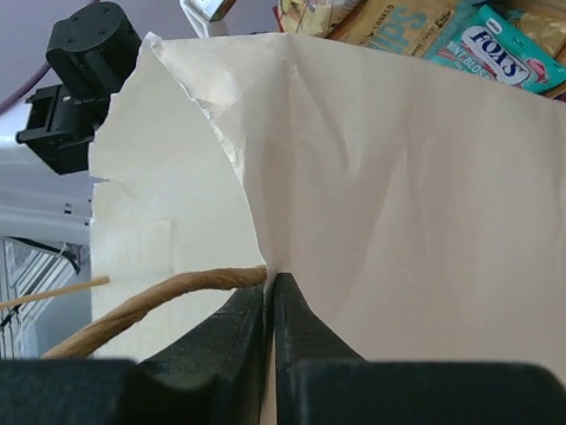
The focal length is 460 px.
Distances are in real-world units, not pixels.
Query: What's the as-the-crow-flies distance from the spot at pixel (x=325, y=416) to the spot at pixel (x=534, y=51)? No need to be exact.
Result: 56 cm
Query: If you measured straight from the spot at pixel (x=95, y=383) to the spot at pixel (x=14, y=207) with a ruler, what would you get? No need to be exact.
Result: 60 cm
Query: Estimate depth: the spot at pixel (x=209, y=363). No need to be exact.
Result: 8 cm
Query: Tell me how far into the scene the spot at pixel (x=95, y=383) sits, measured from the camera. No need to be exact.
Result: 3 cm
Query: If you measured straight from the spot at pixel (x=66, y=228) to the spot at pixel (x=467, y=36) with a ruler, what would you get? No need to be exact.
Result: 53 cm
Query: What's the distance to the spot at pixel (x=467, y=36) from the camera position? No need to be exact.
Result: 52 cm
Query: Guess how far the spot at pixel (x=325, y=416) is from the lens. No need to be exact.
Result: 3 cm
